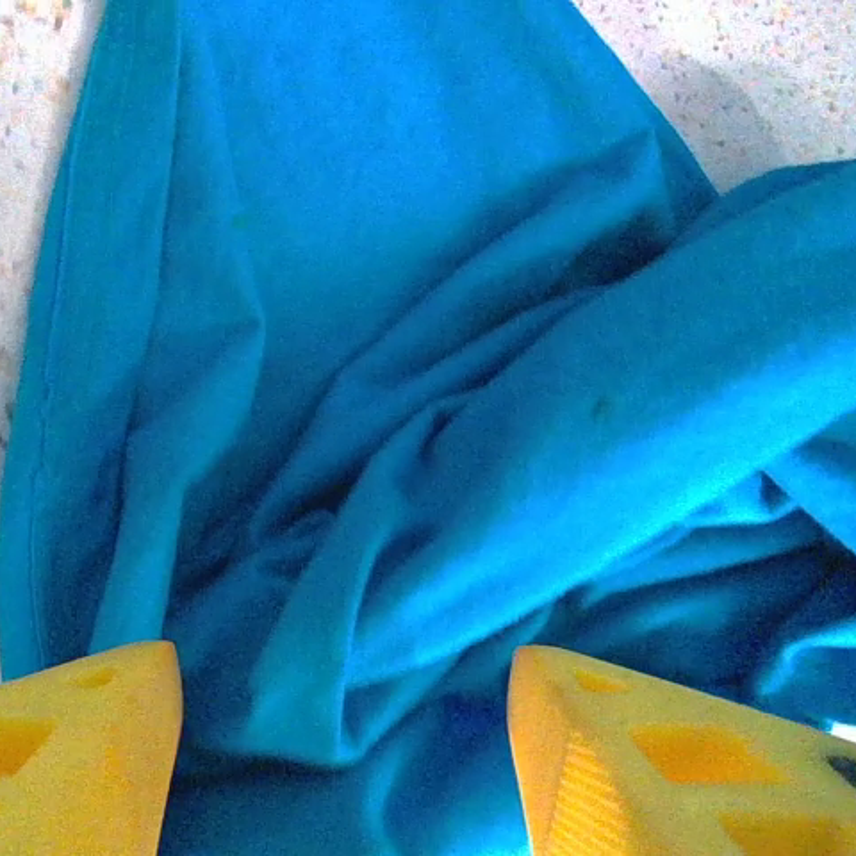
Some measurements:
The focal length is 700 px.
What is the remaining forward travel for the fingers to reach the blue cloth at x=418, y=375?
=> roughly 9.6 centimeters
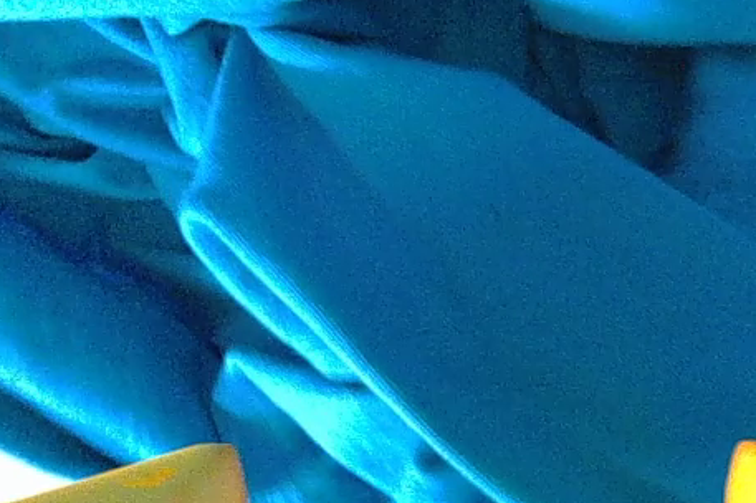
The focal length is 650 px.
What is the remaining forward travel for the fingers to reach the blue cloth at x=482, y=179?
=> roughly 4.0 centimeters
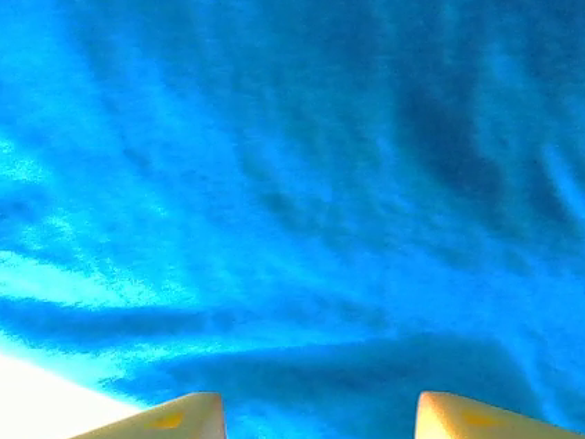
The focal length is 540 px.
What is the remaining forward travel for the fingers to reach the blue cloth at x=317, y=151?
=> roughly 5.0 centimeters
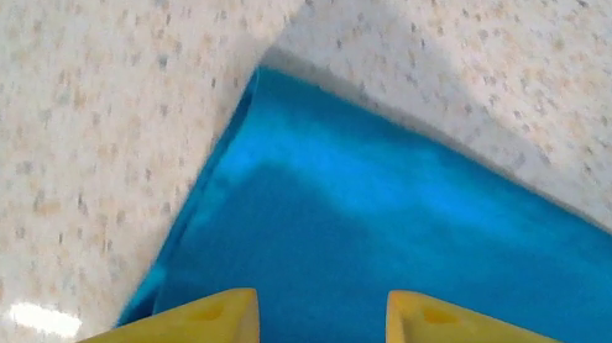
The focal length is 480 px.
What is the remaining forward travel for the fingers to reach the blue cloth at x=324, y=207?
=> roughly 7.6 centimeters
